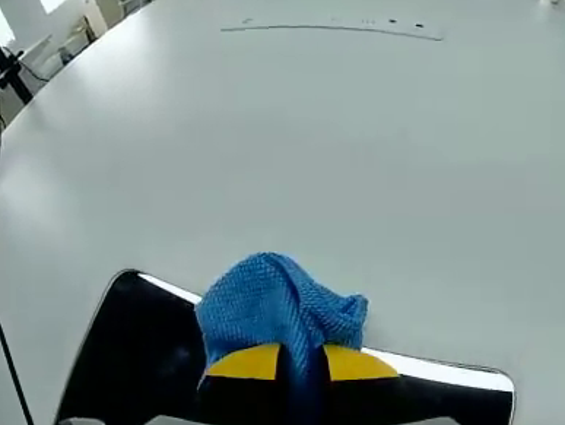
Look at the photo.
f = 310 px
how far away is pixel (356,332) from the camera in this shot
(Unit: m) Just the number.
0.110
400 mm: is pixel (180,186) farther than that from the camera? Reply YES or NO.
NO
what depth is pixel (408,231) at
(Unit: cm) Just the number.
15.6
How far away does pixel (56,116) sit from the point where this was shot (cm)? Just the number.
36.1
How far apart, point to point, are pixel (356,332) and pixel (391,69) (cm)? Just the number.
23.5
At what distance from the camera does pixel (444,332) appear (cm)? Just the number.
12.2
